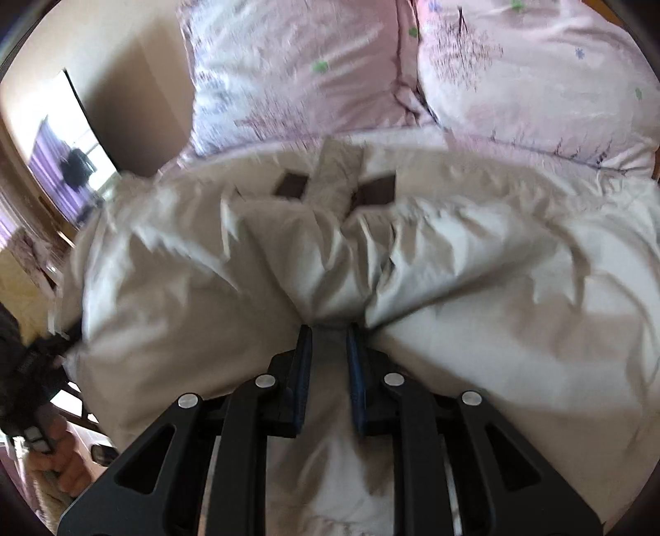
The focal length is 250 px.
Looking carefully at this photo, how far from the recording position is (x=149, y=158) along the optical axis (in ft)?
2.18

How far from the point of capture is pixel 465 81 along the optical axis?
0.25 metres

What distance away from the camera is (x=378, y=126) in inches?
13.78

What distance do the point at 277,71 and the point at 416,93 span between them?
224 mm

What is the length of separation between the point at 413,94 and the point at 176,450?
1.520ft

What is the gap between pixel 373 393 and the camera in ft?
0.23

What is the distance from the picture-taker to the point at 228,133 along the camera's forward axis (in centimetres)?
38.7

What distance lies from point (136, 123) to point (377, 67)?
2.506 feet

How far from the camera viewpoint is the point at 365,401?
0.07 meters

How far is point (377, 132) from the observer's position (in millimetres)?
350

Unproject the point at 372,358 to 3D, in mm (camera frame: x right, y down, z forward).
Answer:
(15, 31, 84)

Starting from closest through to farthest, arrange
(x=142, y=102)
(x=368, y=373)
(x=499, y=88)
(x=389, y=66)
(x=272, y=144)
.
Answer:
(x=368, y=373)
(x=499, y=88)
(x=389, y=66)
(x=272, y=144)
(x=142, y=102)

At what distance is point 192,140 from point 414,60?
18.00 inches

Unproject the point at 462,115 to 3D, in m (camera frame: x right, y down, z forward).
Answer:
(0.198, -0.227, 0.287)

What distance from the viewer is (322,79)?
0.30 meters

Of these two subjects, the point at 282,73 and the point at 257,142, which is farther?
the point at 257,142

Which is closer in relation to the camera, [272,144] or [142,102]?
[272,144]
